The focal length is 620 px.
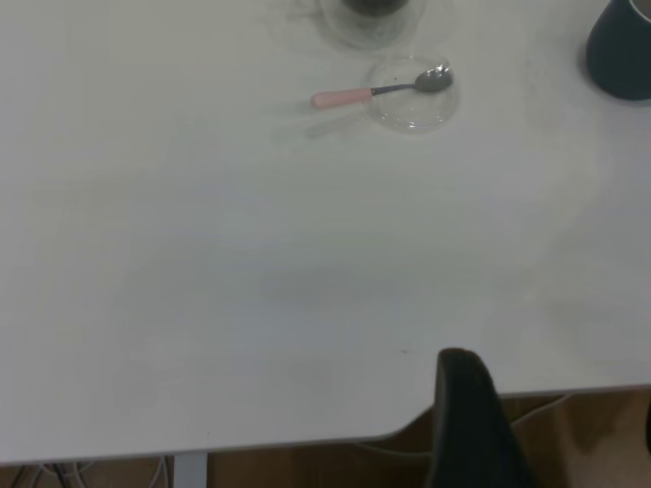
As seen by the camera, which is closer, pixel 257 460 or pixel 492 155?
pixel 492 155

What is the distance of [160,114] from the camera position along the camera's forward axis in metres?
0.567

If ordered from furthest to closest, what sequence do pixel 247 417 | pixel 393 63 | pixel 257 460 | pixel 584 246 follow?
pixel 257 460, pixel 393 63, pixel 584 246, pixel 247 417

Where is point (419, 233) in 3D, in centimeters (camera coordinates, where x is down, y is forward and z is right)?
(-1.5, 52.5, 7.4)

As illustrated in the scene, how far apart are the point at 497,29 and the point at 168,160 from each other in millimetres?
347

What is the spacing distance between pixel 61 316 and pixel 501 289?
1.137ft

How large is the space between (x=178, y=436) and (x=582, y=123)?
442 mm

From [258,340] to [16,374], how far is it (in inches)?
7.01

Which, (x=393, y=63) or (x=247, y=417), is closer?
(x=247, y=417)

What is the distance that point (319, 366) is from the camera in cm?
47.4

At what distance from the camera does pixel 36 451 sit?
1.453ft

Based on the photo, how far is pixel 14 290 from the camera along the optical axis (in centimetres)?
49.1

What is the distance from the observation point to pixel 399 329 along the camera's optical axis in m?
0.488

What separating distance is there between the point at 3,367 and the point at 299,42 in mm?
387

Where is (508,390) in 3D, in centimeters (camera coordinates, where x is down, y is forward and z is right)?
(10.6, 47.3, 13.3)

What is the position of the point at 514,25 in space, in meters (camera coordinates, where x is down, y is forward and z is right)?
(-0.225, 0.627, 0.181)

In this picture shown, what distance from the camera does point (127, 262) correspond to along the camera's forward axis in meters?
0.504

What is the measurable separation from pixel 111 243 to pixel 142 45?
21.1cm

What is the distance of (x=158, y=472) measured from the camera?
1.147m

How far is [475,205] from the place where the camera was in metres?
0.538

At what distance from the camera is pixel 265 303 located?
0.493m

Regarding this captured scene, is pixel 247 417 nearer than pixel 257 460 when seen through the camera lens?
Yes

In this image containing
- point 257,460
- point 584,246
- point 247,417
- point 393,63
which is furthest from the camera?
point 257,460
